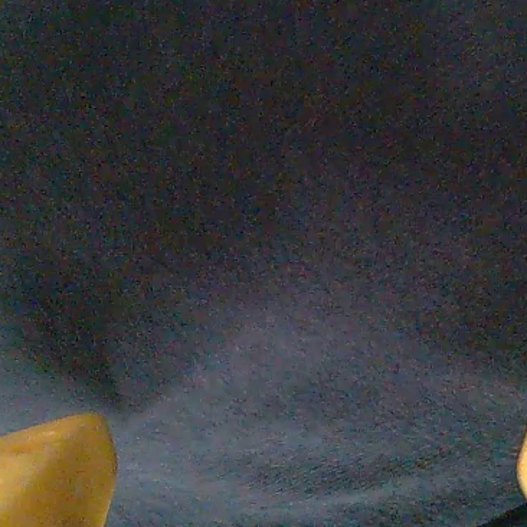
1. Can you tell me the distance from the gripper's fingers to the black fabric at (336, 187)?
Close to 1.6 in.
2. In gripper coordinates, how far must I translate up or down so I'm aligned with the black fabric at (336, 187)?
It's 1.5 in up in the gripper's frame.
